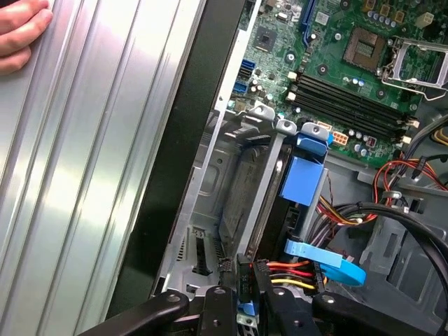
1. Depth of pixel (377,222) from the viewer, in centimetres?
28.9 cm
2. Estimate the distance from the camera to pixel (22,227). Answer in centimetres.
31.2 cm
3. I'm trying to figure out if pixel (73,276) or pixel (336,303) is closer to the camera. Which?
Pixel (336,303)
4. How far does pixel (9,184) lie from the point of view of this shot, in centimetres?
30.5 cm
5. farther from camera: pixel (389,182) or pixel (246,242)?
Pixel (389,182)
